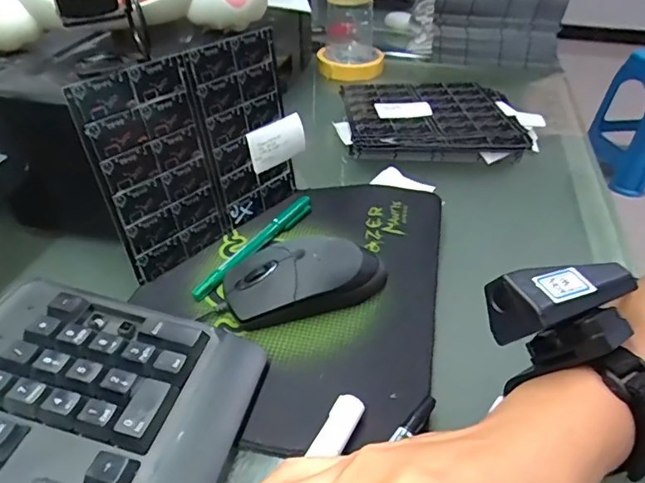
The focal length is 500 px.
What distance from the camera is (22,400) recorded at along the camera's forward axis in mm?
242

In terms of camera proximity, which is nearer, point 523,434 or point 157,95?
point 523,434

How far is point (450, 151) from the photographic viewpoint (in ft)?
1.631

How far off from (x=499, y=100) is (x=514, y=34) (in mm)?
195

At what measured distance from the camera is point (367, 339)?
0.323 meters

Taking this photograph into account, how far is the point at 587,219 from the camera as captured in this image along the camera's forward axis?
0.433m

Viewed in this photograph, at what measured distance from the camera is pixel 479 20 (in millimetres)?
676

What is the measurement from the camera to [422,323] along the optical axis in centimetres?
32.9

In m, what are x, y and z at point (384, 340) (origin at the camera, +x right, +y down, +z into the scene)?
(0.040, 0.064, 0.321)

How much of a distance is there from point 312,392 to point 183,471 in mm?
83

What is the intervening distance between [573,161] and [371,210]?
23.4 centimetres

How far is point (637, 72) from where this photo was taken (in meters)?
1.930

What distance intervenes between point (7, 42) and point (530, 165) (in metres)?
0.471

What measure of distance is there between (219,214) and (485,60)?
1.676 feet

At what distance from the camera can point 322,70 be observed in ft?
2.225

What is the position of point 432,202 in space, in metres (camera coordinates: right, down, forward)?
(0.093, -0.033, 0.417)

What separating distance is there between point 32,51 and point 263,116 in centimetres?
18.1

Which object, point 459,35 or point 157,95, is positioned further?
point 459,35

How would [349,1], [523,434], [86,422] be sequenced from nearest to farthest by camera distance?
[523,434]
[86,422]
[349,1]

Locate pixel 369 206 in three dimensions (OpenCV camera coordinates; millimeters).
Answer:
(40, -30, 419)

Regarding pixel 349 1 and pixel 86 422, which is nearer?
pixel 86 422

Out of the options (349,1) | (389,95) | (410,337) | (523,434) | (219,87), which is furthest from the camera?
(349,1)

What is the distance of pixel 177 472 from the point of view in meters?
0.237
